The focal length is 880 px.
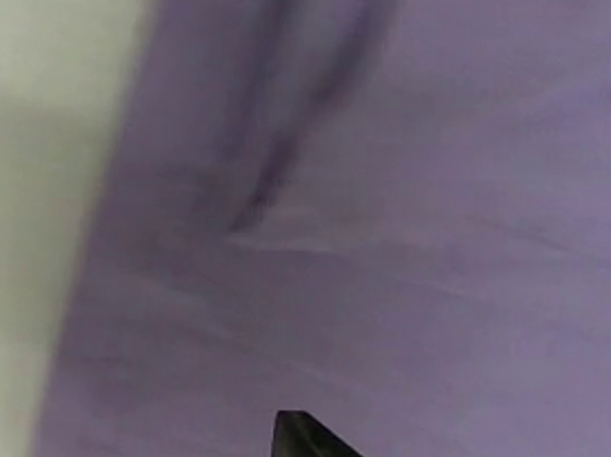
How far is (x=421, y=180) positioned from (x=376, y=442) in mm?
63

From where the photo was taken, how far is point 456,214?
0.17 m

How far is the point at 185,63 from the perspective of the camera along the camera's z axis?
160 mm

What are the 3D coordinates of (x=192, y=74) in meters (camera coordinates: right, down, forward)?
(-0.021, -0.028, 0.161)

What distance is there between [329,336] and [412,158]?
42 millimetres

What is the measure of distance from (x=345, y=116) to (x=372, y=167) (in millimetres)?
11

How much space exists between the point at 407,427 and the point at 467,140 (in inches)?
2.57

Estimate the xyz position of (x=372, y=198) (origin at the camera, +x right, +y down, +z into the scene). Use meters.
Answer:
(0.012, -0.005, 0.169)

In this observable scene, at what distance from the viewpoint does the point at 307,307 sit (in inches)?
7.12

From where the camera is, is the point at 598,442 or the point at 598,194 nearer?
the point at 598,194

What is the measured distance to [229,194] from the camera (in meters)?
0.17

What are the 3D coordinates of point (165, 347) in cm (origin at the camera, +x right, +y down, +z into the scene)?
(-3.1, 2.6, 18.9)

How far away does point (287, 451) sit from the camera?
0.13m

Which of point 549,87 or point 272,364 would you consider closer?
point 549,87

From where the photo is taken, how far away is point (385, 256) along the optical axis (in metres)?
0.17

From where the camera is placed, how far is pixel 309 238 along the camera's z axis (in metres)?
0.17

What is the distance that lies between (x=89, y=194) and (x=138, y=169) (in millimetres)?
12

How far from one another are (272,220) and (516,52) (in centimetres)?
5.2

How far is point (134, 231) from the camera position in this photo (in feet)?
0.58

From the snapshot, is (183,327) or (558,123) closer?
(558,123)

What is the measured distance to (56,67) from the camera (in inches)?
6.39
